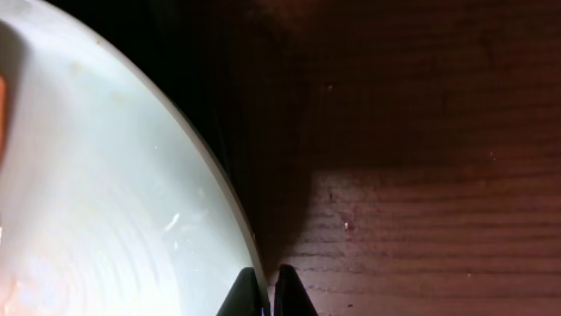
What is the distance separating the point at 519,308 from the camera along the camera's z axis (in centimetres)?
13.2

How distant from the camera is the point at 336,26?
0.111 m

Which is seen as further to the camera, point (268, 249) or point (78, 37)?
point (268, 249)

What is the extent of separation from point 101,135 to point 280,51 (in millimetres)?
58

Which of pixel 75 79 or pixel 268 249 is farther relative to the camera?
pixel 268 249

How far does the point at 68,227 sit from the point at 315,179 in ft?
0.267

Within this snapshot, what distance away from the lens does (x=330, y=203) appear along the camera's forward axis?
0.127 meters

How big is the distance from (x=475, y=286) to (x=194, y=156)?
0.102m

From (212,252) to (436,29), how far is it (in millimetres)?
90

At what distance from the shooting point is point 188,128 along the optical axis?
0.110 meters

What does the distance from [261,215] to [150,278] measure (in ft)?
0.134

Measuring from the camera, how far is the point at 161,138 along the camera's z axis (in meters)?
0.109

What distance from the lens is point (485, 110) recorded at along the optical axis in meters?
0.114

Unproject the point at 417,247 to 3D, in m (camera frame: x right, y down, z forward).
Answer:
(0.045, 0.029, 0.129)

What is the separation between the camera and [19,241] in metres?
0.125

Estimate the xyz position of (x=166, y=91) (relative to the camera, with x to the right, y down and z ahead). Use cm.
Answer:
(-3.6, -2.1, 12.0)

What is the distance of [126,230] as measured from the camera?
0.119 m

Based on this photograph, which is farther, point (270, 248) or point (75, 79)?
point (270, 248)

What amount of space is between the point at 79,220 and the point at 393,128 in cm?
10.3

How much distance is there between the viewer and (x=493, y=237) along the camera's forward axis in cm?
12.6

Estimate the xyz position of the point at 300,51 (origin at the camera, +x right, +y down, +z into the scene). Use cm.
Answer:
(0.6, -3.1, 11.4)
